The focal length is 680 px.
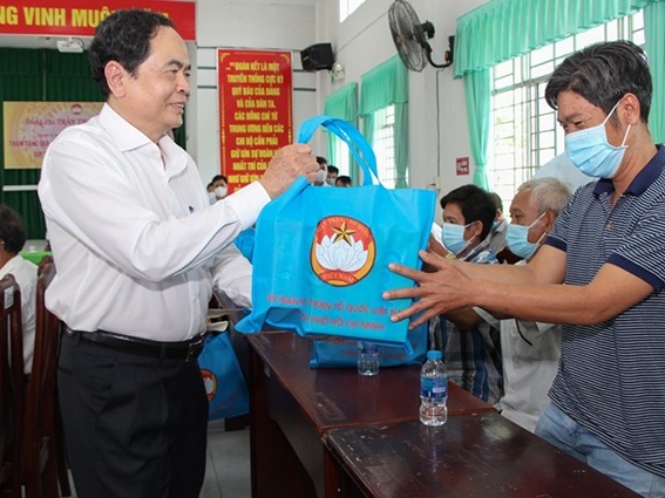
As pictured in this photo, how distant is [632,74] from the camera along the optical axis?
130 cm

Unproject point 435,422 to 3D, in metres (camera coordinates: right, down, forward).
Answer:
(0.22, 0.36, 1.41)

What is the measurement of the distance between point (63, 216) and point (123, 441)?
0.51m

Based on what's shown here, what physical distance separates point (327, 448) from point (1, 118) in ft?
37.4

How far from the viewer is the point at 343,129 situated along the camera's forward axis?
1.46 meters

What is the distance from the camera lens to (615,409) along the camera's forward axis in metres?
1.29

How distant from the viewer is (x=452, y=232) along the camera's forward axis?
2.78 meters

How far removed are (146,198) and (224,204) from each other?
0.26 meters

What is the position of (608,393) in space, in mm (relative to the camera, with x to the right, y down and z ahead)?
(533, 279, 1302)

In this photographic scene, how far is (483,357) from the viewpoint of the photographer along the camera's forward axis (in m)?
2.19

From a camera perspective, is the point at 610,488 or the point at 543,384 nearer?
the point at 610,488

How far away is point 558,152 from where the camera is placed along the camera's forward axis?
4.92 m

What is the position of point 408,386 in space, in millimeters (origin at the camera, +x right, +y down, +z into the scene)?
(190, 342, 1684)

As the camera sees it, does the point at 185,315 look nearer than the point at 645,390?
No

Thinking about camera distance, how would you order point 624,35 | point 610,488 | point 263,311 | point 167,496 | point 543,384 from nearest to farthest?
point 610,488 < point 263,311 < point 167,496 < point 543,384 < point 624,35

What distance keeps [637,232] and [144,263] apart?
933 millimetres

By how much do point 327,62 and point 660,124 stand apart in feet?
21.4

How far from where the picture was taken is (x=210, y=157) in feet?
33.0

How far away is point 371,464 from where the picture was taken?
1.22m

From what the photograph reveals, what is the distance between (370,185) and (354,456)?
1.71ft

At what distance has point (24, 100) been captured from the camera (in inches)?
438

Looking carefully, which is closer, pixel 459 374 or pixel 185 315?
pixel 185 315

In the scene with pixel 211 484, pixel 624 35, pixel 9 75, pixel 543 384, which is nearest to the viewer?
pixel 543 384
